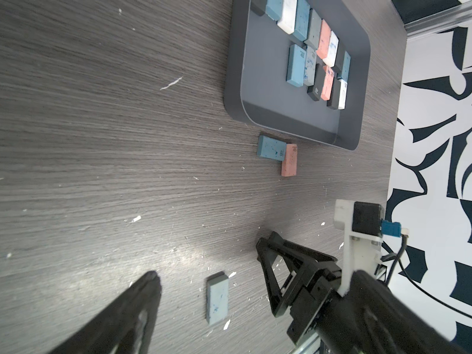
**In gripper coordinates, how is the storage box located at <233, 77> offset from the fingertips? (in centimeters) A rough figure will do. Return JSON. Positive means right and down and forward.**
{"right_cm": -2, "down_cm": -8, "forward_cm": 15}

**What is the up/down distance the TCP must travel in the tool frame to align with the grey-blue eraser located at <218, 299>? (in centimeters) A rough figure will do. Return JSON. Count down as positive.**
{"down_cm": 14}

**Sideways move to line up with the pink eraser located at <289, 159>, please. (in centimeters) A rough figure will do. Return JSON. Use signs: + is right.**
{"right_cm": 6}

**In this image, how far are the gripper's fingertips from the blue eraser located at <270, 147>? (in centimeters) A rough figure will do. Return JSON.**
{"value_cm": 18}

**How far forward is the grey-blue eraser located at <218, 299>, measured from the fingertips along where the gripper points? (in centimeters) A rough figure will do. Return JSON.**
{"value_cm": 8}

